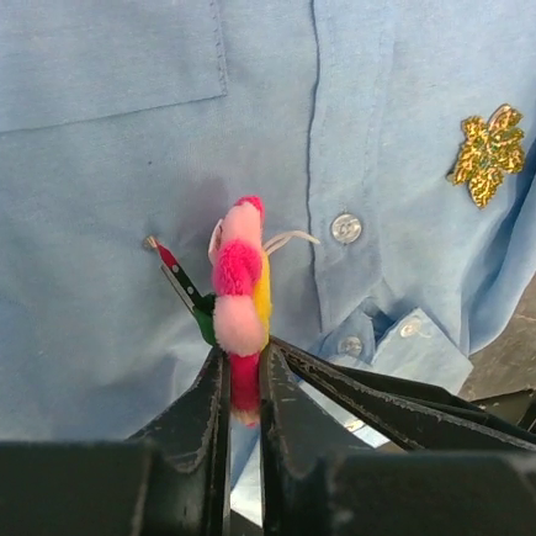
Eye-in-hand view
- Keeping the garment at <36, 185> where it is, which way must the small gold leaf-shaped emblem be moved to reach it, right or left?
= left
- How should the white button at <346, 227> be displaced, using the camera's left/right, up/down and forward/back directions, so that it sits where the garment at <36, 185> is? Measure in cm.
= 9.8 left, 0.3 up and 5.9 back
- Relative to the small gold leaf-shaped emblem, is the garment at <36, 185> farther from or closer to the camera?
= closer
